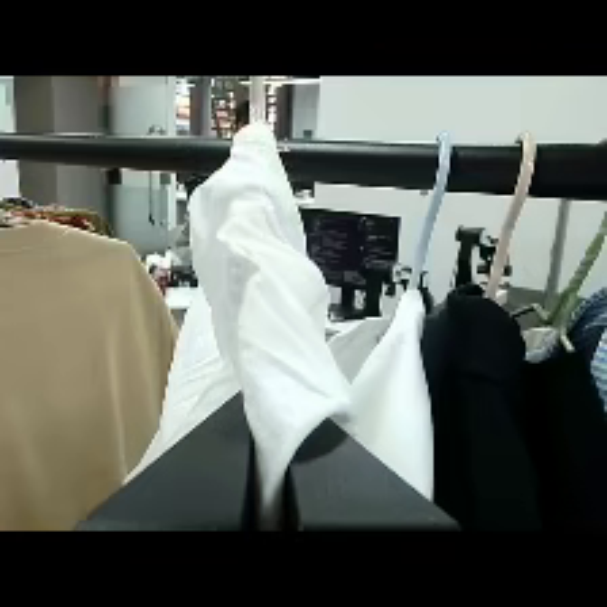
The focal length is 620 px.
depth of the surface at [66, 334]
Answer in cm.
64.2
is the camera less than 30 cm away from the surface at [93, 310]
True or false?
false
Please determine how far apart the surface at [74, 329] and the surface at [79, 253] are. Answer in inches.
3.2
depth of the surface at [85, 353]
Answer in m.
0.660
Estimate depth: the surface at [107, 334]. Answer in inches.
26.5
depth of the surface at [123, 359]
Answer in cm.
68.3
